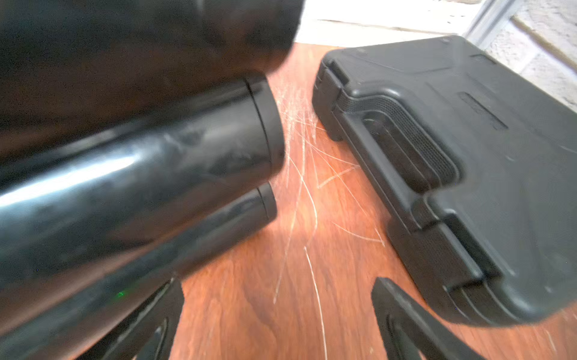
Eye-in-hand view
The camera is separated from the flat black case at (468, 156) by 14.6 centimeters.
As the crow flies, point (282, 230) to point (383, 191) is 9.0 centimeters.
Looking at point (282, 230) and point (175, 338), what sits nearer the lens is point (175, 338).
